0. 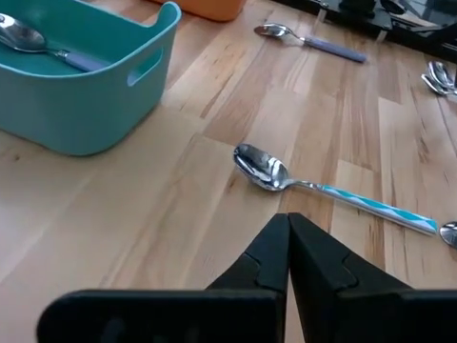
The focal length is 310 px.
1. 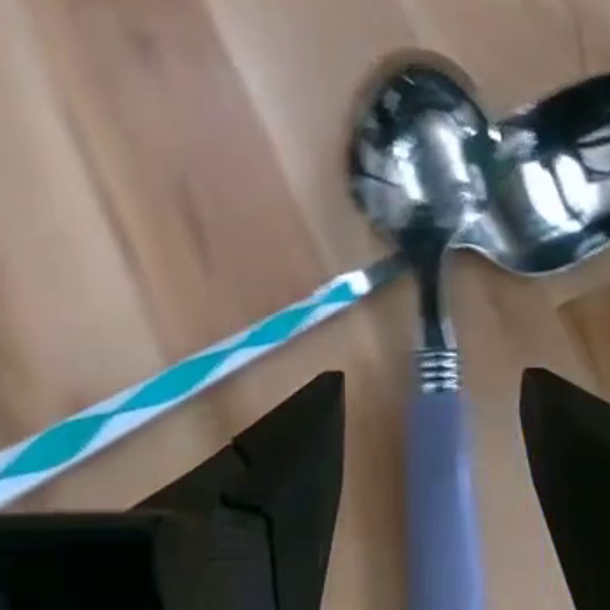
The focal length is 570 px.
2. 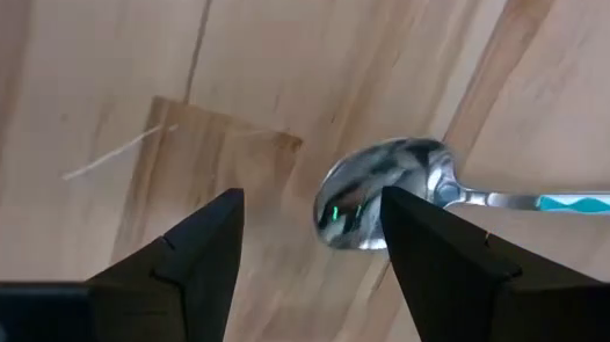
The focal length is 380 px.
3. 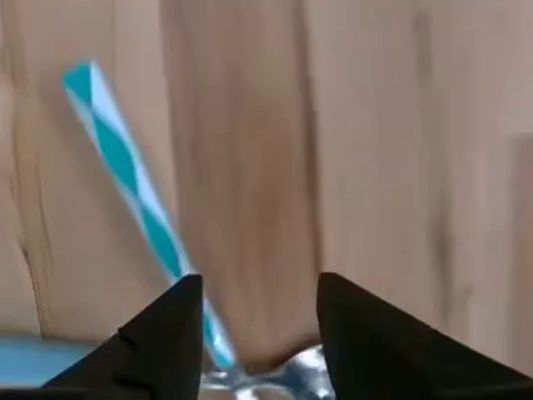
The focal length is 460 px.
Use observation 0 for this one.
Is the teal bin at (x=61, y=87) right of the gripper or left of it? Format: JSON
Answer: {"result": "left"}
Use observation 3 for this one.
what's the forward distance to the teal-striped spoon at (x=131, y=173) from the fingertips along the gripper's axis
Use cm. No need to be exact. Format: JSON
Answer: {"result_cm": 4}
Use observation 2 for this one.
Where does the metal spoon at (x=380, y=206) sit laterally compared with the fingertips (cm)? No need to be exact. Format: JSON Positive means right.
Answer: {"right_cm": 2}
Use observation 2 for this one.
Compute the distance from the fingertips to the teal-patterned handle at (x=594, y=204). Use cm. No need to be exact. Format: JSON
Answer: {"result_cm": 10}
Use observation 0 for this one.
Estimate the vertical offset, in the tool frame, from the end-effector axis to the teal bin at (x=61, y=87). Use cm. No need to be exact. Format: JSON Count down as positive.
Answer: {"down_cm": -4}
